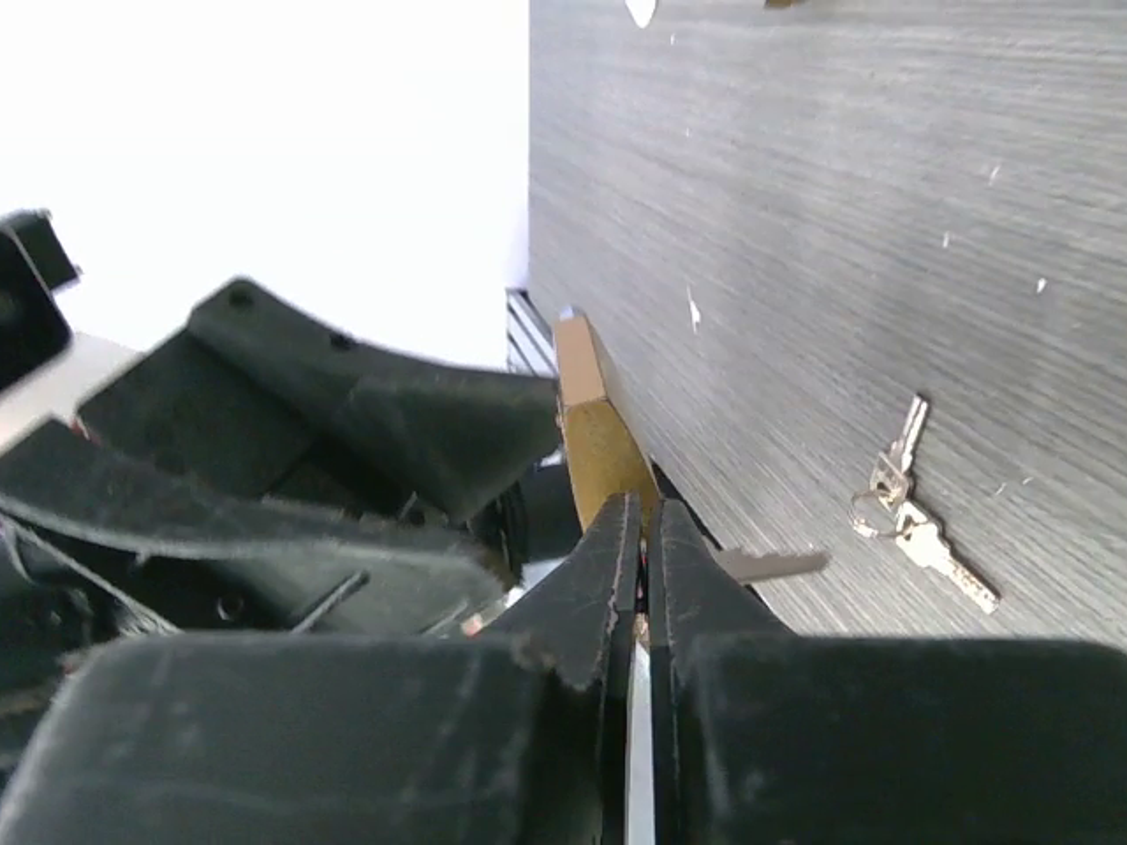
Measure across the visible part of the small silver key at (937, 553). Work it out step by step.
Real size ≈ 3.8 cm
Endpoints: (900, 516), (993, 609)
Size in pixels = sqrt((993 - 900)^2 + (609 - 516)^2) = 132 px
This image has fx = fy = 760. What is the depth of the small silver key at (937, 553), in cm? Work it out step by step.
Distance from the camera = focal length * real size / size in pixels = 760 * 3.8 / 132 = 21.9 cm
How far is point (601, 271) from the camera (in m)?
0.484
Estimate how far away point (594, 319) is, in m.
0.505
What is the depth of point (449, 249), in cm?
68.7
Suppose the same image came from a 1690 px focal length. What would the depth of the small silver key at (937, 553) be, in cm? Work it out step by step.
Distance from the camera = focal length * real size / size in pixels = 1690 * 3.8 / 132 = 48.7 cm
